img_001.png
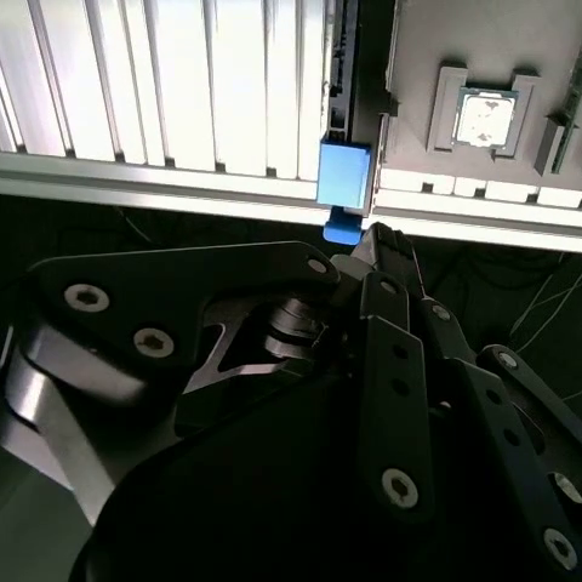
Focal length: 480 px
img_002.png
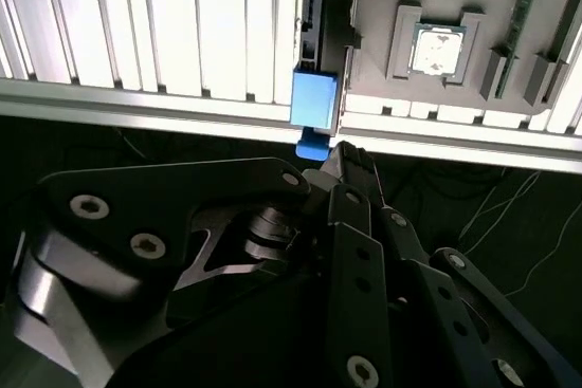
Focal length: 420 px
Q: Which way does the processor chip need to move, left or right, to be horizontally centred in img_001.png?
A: left
